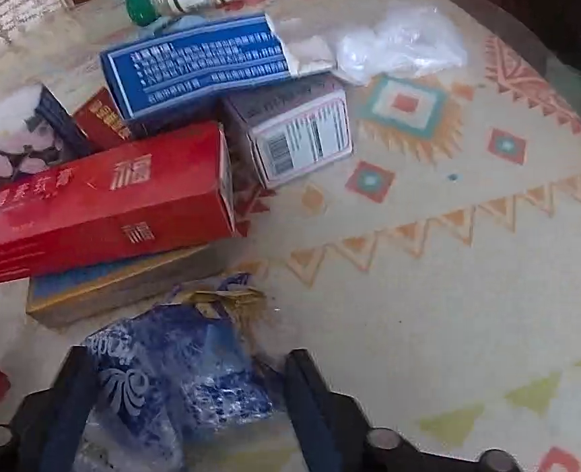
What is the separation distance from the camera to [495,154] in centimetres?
17.2

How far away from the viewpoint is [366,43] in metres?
0.195

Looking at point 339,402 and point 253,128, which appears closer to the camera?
point 339,402

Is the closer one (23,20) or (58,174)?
(58,174)

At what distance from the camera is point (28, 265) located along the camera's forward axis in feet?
0.461

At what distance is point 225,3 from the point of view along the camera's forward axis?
0.324m

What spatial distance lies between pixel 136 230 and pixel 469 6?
0.952ft

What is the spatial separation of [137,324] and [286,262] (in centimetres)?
6.7

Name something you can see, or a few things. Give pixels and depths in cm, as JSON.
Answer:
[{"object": "blue-and-white plastic wrapper", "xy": [174, 384], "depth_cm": 9.9}]

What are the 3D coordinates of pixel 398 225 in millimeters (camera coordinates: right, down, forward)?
(43, -4, 160)

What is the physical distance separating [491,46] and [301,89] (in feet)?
0.511

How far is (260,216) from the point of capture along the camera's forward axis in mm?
175

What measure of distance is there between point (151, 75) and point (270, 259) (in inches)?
3.27

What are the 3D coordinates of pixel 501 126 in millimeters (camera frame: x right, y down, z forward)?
(108, -53, 182)

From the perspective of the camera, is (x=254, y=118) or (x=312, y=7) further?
(x=312, y=7)

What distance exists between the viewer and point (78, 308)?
15.1 centimetres

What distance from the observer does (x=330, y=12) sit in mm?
282

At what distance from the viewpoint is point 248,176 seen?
18.8 centimetres
